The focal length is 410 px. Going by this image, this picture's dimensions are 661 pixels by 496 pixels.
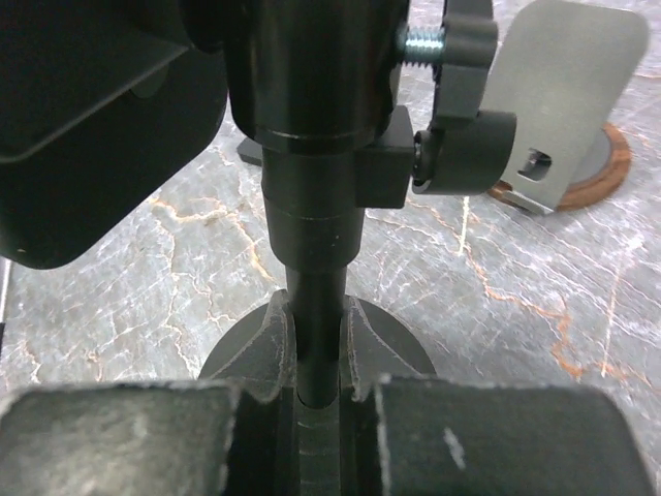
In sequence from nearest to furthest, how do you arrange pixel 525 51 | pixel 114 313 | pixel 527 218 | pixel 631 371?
1. pixel 631 371
2. pixel 525 51
3. pixel 527 218
4. pixel 114 313

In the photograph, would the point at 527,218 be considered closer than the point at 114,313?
Yes

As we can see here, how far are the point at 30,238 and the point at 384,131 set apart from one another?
70 millimetres

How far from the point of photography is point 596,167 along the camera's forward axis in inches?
9.20

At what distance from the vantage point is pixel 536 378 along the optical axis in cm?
18.4

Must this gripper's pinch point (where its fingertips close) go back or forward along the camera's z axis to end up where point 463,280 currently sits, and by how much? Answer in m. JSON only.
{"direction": "forward", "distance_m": 0.073}

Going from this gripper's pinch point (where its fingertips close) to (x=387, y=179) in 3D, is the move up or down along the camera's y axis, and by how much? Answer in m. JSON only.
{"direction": "up", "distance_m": 0.035}

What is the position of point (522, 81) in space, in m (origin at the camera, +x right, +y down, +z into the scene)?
(0.105, -0.091, 0.218)

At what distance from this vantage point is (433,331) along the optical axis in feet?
0.685

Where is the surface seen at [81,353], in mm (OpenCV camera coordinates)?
(-155, 66, 250)

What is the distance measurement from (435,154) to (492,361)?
0.151 meters

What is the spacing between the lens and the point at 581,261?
0.213 meters

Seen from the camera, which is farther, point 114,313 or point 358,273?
point 114,313

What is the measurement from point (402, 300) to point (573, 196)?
0.376ft

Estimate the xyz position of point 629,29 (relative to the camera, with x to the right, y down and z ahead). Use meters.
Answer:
(0.137, -0.100, 0.182)

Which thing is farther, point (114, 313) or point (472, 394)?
point (114, 313)

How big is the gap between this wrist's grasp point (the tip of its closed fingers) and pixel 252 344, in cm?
5.4

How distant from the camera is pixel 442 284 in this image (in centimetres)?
22.3

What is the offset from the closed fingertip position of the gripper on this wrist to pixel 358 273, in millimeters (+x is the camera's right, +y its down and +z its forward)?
(20, -6, 90)

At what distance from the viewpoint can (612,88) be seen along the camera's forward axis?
18.9cm

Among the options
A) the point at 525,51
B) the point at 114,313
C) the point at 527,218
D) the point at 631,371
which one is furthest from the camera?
the point at 114,313

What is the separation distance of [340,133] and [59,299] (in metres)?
0.292

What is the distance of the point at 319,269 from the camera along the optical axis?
98mm

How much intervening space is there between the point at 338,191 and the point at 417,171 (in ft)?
0.054

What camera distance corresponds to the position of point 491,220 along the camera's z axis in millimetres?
241

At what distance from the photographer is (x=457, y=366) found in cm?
19.6

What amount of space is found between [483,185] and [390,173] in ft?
0.059
